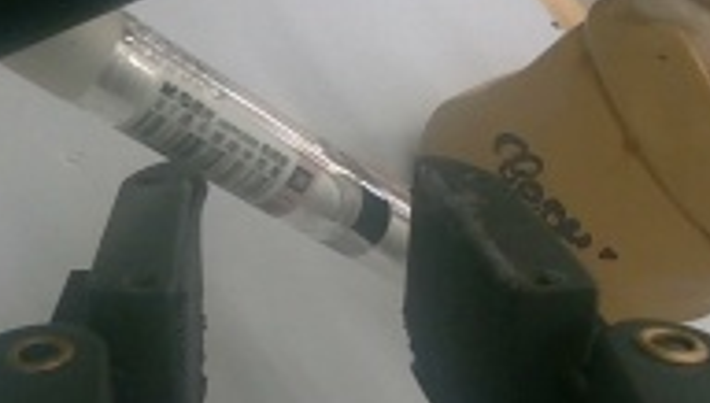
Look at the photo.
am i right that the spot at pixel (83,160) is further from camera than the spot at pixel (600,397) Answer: Yes.
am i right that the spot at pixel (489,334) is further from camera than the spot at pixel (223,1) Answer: No.
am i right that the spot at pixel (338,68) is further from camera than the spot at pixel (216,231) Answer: Yes.
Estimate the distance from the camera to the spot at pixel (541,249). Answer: Roughly 3.3 in.
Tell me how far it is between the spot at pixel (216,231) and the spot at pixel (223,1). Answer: Roughly 3.1 in.
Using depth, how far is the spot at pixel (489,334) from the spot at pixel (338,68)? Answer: Roughly 6.6 in.
